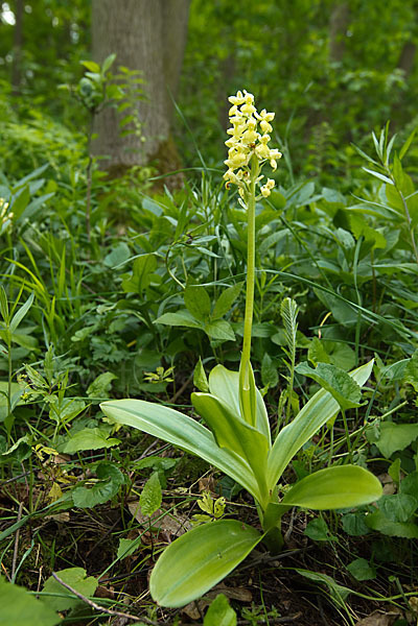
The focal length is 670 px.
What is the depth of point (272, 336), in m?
0.583
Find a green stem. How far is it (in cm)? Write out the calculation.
Position in the image: (250, 264)
Opposite edges: (244, 370), (254, 155)
Span in the image = sqrt((254 - 244)^2 + (370 - 155)^2) = 215 px
Real span ≈ 14.3 cm
Depth = focal length * real span / span in the image = 670 * 14.3 / 215 = 44.6 cm
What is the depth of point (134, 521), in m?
0.490
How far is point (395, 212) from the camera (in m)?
0.588
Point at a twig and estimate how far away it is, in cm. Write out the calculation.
Position in the image: (16, 543)
Opposite edges: (12, 579), (21, 502)
Span in the image = sqrt((21 - 12)^2 + (579 - 502)^2) = 78 px
Real span ≈ 5.0 cm
Depth = focal length * real span / span in the image = 670 * 5.0 / 78 = 42.9 cm
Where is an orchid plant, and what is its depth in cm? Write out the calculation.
Position in the image: (244, 416)
Opposite edges: (210, 587), (252, 95)
Span in the image = sqrt((252 - 210)^2 + (587 - 95)^2) = 494 px
Real span ≈ 31.8 cm
Depth = focal length * real span / span in the image = 670 * 31.8 / 494 = 43.1 cm
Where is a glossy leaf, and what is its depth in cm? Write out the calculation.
Position in the image: (182, 435)
Opposite edges: (105, 402), (257, 487)
Span in the image = sqrt((257 - 105)^2 + (487 - 402)^2) = 174 px
Real span ≈ 11.6 cm
Depth = focal length * real span / span in the image = 670 * 11.6 / 174 = 44.7 cm
